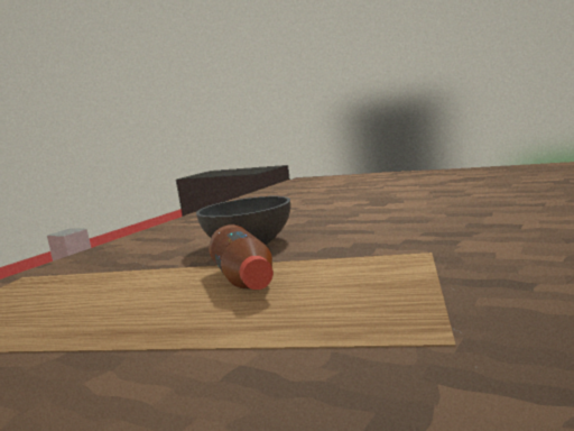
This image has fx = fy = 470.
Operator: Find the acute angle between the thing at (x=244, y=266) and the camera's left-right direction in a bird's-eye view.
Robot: 71 deg.
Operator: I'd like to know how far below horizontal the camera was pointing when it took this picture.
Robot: 11 deg.
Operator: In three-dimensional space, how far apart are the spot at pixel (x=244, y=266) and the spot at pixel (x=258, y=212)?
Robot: 6.5 inches.
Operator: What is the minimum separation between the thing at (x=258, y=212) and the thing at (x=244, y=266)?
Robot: 1.3 inches.
